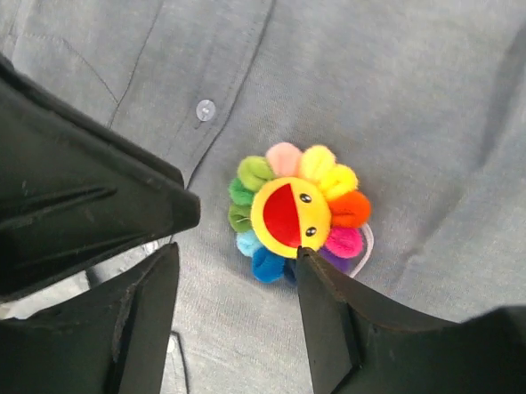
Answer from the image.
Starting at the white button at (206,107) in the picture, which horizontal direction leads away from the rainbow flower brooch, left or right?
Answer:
left
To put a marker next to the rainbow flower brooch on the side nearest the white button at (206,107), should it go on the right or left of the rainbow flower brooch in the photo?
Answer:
left
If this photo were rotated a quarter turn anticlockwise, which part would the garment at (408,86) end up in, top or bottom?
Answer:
top
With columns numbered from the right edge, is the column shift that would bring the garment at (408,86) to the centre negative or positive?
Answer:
positive
